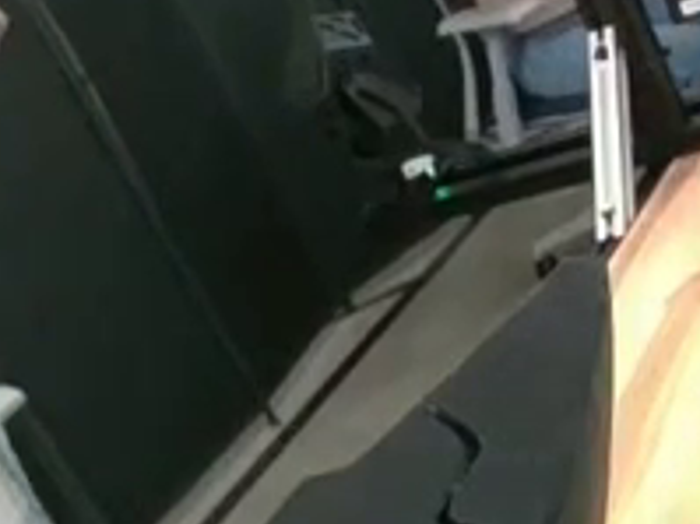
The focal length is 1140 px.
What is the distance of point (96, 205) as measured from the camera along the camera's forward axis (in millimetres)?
2800

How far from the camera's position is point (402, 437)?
0.073m

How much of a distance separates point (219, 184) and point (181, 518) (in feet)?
2.717

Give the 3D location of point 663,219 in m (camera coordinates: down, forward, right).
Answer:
(-0.026, 0.708, 0.198)

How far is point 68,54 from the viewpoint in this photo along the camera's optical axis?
279.4 centimetres

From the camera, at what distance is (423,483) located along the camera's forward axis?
2.64 inches

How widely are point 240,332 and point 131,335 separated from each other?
13.37 inches

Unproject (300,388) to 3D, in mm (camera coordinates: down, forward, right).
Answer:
(329, 3218, -113)

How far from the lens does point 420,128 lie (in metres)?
0.905

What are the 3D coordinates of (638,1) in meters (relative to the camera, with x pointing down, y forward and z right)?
(-0.178, 0.755, 0.197)

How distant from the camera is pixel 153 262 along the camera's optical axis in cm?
290.3

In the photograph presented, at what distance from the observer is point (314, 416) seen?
10.125 ft

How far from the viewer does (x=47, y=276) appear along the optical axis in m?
2.683

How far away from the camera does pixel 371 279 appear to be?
11.513ft
